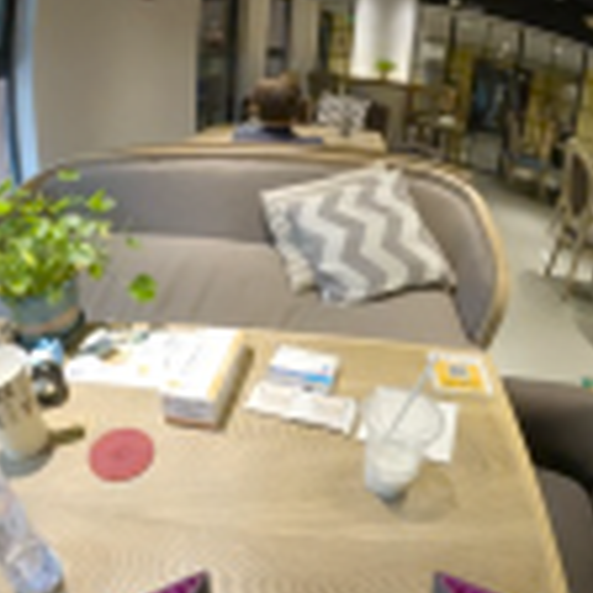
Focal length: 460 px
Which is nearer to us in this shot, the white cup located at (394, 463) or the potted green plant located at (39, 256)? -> That's the white cup.
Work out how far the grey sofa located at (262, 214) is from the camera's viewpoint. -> Approximately 1.61 m.
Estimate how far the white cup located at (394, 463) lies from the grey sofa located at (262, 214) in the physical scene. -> approx 1.25 m
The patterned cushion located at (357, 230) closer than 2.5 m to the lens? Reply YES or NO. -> YES
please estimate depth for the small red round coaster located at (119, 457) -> The depth is 0.53 m.
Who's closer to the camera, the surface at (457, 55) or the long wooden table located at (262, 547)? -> The long wooden table located at (262, 547), by the look of it.
